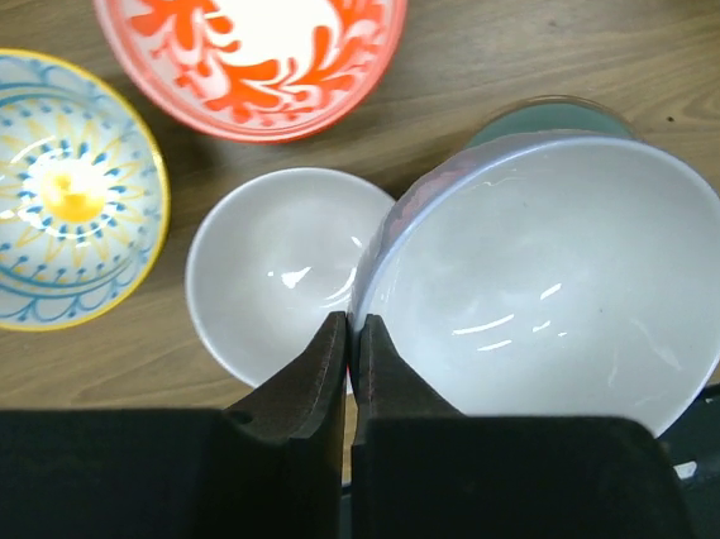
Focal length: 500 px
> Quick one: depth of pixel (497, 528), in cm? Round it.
Maybe 3 cm.
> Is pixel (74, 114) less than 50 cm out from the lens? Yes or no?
yes
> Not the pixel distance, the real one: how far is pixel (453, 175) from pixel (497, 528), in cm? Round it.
The distance is about 11 cm.
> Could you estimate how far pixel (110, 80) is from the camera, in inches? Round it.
It's about 11 in away.
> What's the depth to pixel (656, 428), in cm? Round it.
Depth: 16 cm.
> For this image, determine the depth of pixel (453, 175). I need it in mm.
That's 131 mm.
